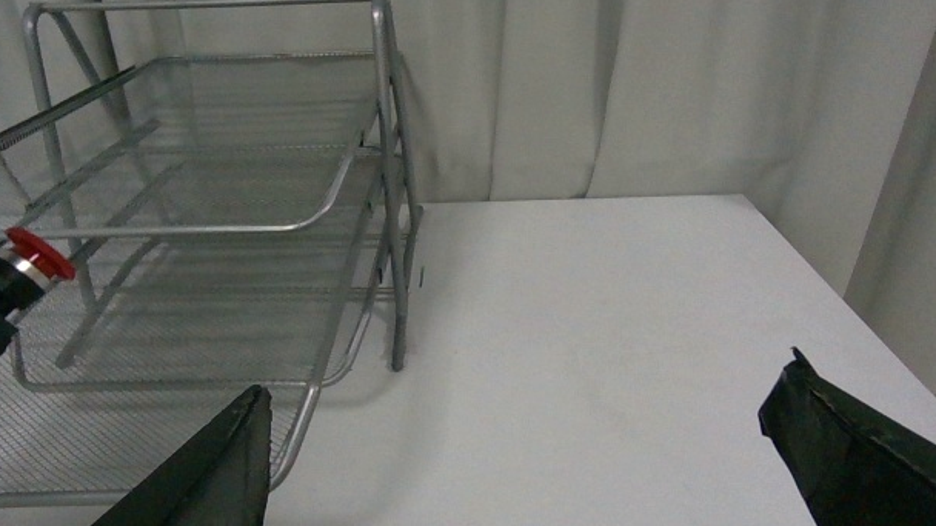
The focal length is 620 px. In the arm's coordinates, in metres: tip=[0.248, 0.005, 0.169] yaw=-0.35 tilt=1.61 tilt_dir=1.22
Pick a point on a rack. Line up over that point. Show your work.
Rack: at (391, 259)
Going straight down, the gripper lands: below the image
Error right in the image ≈ -0.062 m
Error up in the image ≈ 0.385 m
Image right, in the arm's axes = (cos(yaw), sin(yaw)) = (cos(-0.35), sin(-0.35)) = (0.939, -0.343)
Image up, in the arm's axes = (-sin(yaw), cos(yaw)) = (0.343, 0.939)
Move = error right × image right + error up × image up = -0.062 × (0.939, -0.343) + 0.385 × (0.343, 0.939) = (0.074, 0.383) m
New position = tip + move = (0.248, 0.005) + (0.074, 0.383) = (0.322, 0.388) m
Distance to move = √(0.074² + 0.383²) = 0.390 m
Lined up before moving (within 0.02 m)? 0.390 ≥ 0.02, so no
